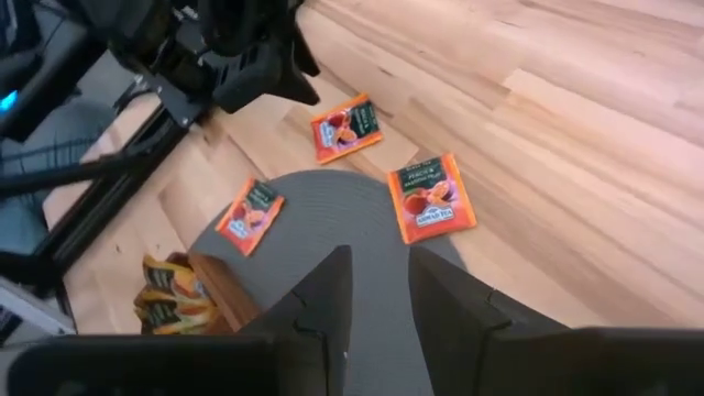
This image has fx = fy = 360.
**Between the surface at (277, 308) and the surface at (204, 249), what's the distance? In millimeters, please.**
397

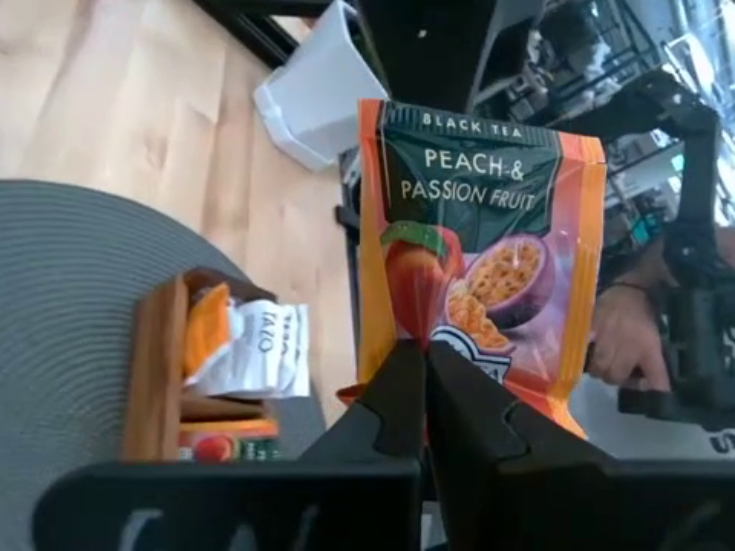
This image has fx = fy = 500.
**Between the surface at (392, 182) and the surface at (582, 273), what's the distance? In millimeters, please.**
47

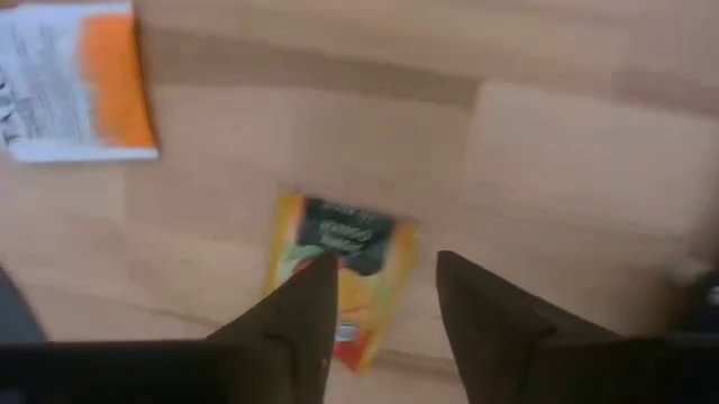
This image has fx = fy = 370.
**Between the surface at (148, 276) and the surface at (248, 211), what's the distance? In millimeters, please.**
69

